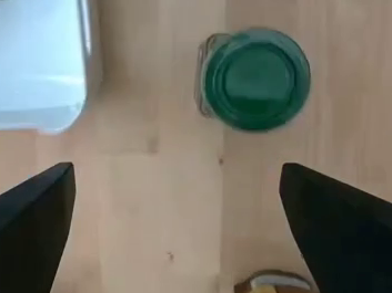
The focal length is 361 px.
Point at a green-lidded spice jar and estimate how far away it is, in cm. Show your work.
Position in the image: (256, 79)
Opposite edges: (252, 28), (252, 130)
Span in the image = 130 - 28 = 102 px
Physical span ≈ 4.3 cm
Distance = focal length * physical span / span in the image = 361 * 4.3 / 102 = 15.2 cm
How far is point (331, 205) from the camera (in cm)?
8.2
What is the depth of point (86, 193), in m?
0.278
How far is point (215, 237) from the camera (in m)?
0.273
